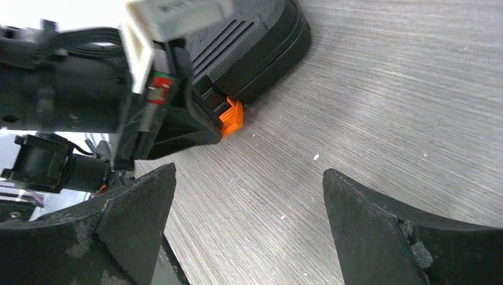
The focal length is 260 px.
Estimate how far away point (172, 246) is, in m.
0.31
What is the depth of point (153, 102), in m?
0.15
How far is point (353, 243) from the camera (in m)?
0.10
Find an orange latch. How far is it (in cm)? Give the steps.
Location: (231, 117)
Edge pixels: (223, 138), (238, 101)
Apparent size = sqrt((238 - 223)^2 + (138 - 101)^2) = 40 px
Physical size ≈ 4.3 cm
Depth = focal length * physical size / apparent size = 260 * 4.3 / 40 = 27.9 cm
